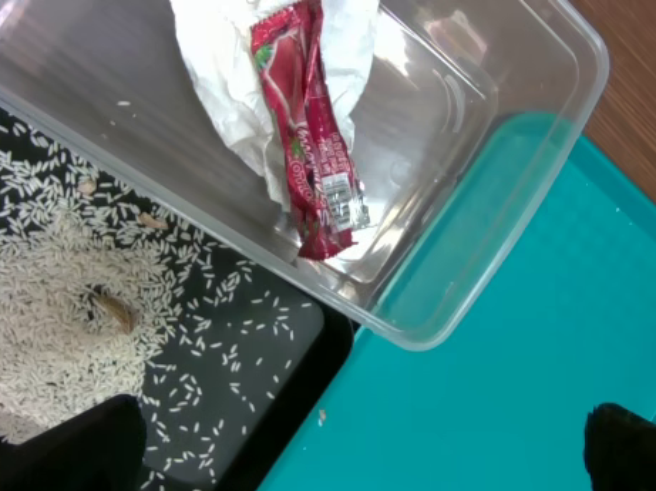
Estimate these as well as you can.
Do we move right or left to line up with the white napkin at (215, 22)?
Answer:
Left.
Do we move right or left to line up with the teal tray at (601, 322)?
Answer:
Right.
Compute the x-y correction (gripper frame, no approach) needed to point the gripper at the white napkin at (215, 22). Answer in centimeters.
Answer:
Left 7.9cm, up 7.7cm.
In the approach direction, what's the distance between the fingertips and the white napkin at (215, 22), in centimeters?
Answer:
19.6cm.
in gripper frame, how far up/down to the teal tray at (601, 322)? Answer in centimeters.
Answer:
Down 14.4cm.
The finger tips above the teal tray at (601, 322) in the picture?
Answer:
No.
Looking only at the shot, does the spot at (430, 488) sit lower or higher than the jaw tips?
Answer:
Lower.
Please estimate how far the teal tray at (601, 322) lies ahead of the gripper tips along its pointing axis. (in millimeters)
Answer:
248mm.
